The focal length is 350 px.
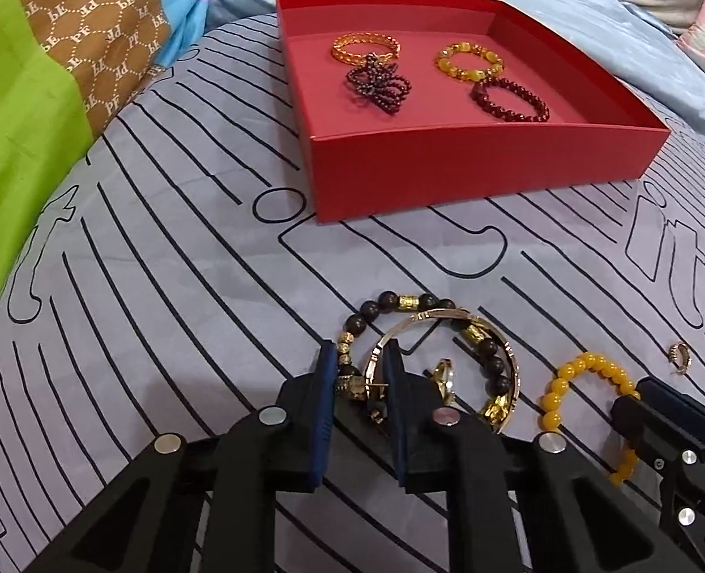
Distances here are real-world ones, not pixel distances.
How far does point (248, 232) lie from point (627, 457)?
0.667 feet

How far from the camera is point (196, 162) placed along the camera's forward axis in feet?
0.57

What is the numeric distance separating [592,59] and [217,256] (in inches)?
12.05

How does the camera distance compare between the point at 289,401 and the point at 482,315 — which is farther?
the point at 482,315

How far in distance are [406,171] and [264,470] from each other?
0.12 meters

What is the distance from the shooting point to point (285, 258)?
147 millimetres

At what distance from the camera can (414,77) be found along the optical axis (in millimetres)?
225

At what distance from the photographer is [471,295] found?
0.14m

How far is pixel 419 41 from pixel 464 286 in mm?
258

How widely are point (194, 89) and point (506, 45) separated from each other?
12.09 inches

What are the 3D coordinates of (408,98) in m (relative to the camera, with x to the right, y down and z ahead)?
(0.038, -0.126, 0.209)

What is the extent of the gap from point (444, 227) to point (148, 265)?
140mm

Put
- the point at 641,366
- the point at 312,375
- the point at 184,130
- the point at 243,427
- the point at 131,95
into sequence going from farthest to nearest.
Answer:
the point at 131,95 → the point at 184,130 → the point at 641,366 → the point at 312,375 → the point at 243,427

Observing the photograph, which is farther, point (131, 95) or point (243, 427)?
point (131, 95)

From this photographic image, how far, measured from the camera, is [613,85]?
176 millimetres

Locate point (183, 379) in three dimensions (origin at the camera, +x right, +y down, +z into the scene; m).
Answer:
(-0.066, 0.037, 0.121)

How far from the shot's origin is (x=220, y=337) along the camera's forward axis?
13.0 cm

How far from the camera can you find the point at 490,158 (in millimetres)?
139

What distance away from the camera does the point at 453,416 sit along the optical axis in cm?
7.9

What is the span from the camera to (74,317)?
5.01 inches

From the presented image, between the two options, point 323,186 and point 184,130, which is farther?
point 184,130

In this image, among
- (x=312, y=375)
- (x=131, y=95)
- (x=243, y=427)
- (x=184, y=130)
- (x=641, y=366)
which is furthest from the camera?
(x=131, y=95)

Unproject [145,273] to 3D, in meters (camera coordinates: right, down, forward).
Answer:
(-0.096, -0.004, 0.141)
